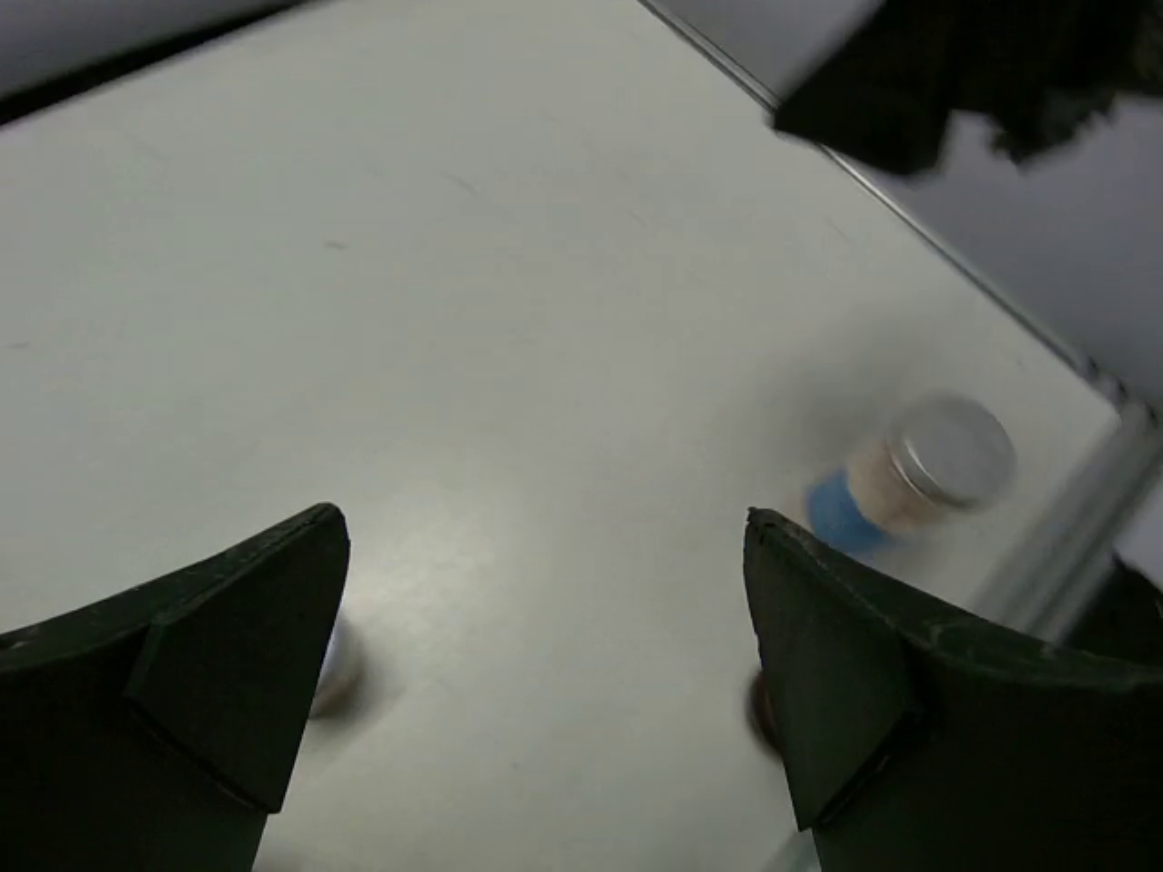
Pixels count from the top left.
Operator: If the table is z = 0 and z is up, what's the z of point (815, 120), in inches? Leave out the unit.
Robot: 9.6
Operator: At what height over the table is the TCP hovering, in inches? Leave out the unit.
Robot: 11.4
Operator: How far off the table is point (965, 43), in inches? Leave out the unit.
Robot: 11.6
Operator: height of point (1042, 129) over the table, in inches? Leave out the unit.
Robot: 11.2
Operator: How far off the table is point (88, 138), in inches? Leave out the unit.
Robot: 0.0
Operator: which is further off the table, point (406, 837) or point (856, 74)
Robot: point (856, 74)
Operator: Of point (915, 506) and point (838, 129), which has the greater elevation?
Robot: point (838, 129)
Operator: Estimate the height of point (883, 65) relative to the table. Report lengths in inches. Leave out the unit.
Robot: 10.9
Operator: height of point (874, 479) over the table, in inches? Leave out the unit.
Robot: 4.2
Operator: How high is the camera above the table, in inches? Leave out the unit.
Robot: 17.0
